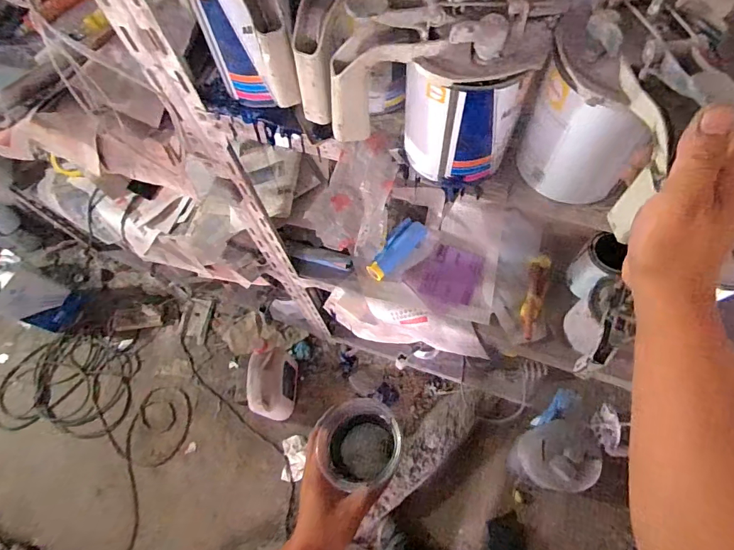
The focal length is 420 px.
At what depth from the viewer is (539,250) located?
92.4cm

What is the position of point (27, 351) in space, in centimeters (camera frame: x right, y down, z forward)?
(-127.4, 28.6, 157.8)

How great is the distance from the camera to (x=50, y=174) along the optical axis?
1.155m

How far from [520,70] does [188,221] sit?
2.882ft

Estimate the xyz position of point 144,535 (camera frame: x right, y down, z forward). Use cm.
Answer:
(-70.5, 83.0, 133.1)

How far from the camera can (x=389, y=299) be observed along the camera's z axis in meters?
0.920

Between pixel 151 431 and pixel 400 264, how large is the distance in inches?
44.14

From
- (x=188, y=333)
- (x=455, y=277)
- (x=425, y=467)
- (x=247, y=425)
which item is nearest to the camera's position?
(x=455, y=277)

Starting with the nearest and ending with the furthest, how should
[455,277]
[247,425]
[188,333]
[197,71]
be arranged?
[197,71]
[455,277]
[247,425]
[188,333]

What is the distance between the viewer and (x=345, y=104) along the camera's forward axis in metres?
0.364

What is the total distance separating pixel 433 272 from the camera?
941 mm

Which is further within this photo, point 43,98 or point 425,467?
point 425,467

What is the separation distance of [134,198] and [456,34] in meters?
1.045

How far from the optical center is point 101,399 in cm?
151.3

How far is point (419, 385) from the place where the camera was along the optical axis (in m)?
1.474

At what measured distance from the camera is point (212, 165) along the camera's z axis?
0.634m

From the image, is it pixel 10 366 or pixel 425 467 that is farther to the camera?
pixel 10 366

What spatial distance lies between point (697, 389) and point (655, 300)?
0.197 feet

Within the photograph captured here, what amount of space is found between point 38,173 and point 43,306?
690 mm

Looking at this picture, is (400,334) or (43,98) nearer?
(43,98)

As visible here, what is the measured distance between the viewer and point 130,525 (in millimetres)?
1348

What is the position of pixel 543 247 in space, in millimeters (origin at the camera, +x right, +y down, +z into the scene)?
(390, -62, 908)

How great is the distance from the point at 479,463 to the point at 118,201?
131.3 cm
